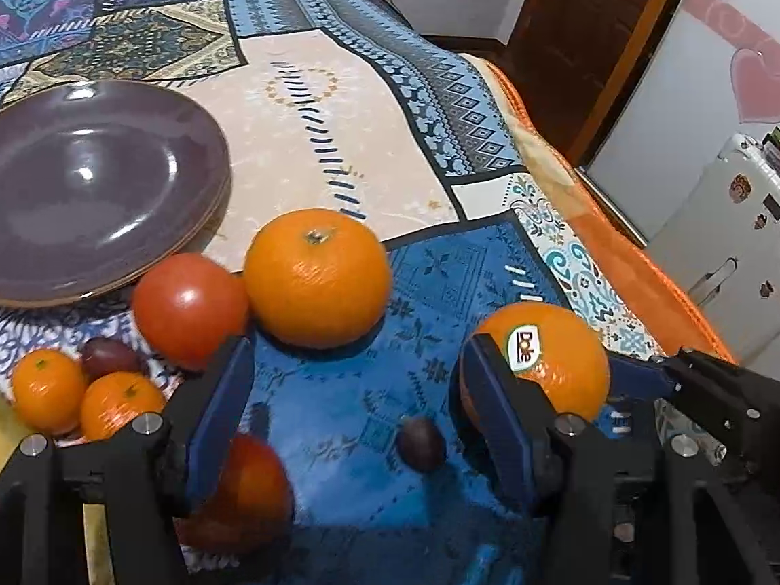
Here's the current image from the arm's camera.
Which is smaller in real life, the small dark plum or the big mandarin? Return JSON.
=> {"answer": "small dark plum"}
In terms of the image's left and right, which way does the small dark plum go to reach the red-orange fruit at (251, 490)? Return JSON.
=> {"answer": "left"}
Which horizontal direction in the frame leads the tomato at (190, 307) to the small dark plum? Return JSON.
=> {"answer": "right"}
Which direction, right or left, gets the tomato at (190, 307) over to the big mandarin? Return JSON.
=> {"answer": "right"}
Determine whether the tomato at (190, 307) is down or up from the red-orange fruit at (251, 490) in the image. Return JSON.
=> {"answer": "up"}
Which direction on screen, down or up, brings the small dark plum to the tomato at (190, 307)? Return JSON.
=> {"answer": "up"}
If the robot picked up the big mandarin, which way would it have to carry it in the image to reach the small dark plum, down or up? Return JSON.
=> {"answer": "down"}
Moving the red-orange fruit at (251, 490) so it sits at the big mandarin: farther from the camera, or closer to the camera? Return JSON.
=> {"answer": "farther"}
